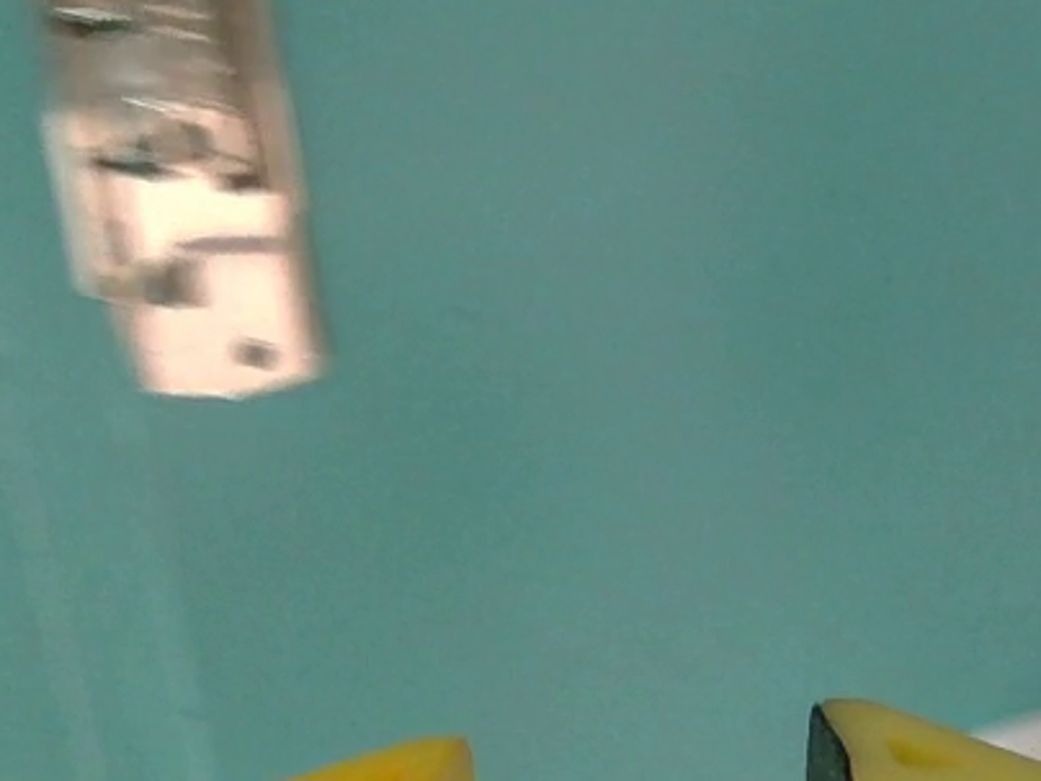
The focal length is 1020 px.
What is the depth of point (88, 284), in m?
0.173
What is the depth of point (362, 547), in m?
0.188
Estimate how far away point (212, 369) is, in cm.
17.7
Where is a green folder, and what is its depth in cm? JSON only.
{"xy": [717, 225], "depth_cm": 19.8}
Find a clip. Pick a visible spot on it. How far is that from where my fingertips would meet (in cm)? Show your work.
Where the fingertips would meet: at (639, 756), depth ≈ 9.4 cm
Clip: at (163, 122), depth ≈ 17.1 cm
Ahead = object depth − fingertip depth = 17.1 − 9.4 = 7.7 cm
Right of the fingertips ≈ -8.0 cm
Down from the fingertips ≈ -7.9 cm
Total distance = √(ahead² + right² + down²) = √(7.7² + (-8.0)² + (-7.9)²) = 13.6 cm
